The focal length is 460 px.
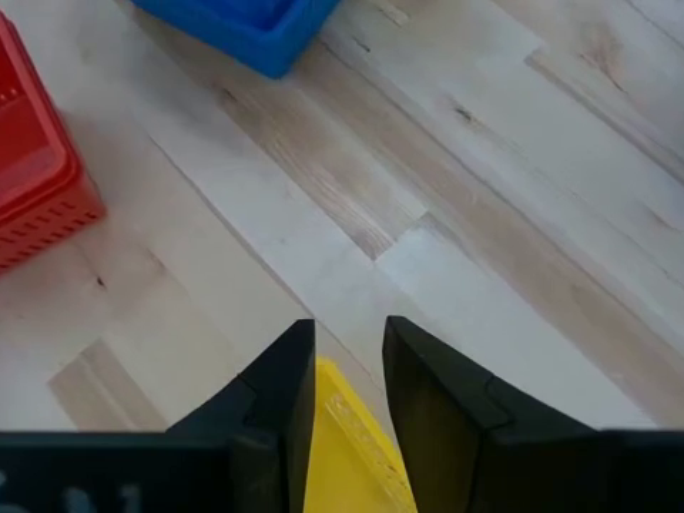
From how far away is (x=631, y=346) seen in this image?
0.811ft

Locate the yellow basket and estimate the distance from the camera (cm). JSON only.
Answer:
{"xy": [344, 458], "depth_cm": 23.1}

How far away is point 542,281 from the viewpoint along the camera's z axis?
10.11 inches

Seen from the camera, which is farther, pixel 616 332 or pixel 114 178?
pixel 114 178

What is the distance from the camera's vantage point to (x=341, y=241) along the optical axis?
0.866ft

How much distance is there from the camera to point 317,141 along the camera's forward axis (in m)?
0.281

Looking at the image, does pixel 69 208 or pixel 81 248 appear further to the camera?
pixel 81 248

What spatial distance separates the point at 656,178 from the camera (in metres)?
0.272

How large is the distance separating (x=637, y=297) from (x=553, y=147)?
0.093 m

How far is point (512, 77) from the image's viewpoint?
292mm

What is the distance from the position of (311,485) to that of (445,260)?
135mm

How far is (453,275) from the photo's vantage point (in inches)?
10.16

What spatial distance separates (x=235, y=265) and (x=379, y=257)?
81mm

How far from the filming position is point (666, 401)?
24.0cm

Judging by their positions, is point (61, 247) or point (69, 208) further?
point (61, 247)

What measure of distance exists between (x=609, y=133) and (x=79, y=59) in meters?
0.337

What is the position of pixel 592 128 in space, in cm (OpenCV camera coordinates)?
(14.4, -7.4, 28.1)

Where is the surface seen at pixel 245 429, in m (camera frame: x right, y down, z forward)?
(-0.012, 0.022, 0.058)
